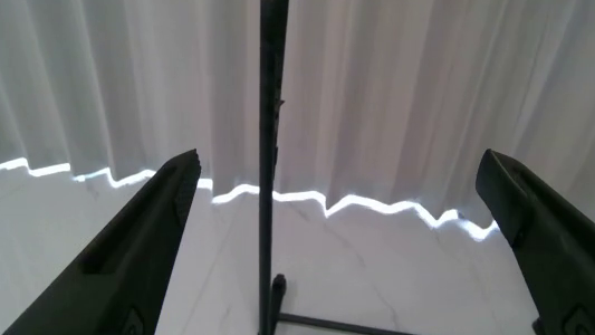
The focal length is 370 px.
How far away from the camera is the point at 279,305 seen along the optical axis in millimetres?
968

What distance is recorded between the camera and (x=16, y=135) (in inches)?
56.33

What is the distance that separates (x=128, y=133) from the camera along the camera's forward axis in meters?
1.366

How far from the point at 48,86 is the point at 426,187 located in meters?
1.380

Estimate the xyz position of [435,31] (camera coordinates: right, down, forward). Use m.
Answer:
(0.409, -0.402, 1.073)

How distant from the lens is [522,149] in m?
1.206

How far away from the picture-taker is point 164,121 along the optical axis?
1.342m

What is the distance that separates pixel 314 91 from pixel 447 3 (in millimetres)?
469

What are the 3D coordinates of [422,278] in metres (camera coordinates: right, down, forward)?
(0.382, 0.343, 1.106)

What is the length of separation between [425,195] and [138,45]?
3.715 feet

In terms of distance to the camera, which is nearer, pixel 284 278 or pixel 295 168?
pixel 284 278

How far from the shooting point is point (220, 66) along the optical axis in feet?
3.924

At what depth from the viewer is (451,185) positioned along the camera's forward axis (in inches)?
50.56

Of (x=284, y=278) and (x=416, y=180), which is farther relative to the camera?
(x=416, y=180)

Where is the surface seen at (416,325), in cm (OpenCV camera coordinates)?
(31.8, 42.4, 96.0)

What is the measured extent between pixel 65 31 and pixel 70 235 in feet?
2.172

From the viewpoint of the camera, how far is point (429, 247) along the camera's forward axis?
1.229 m

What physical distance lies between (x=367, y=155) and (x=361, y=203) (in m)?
0.195

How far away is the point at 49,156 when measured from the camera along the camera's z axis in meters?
1.437

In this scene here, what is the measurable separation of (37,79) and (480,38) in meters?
1.477
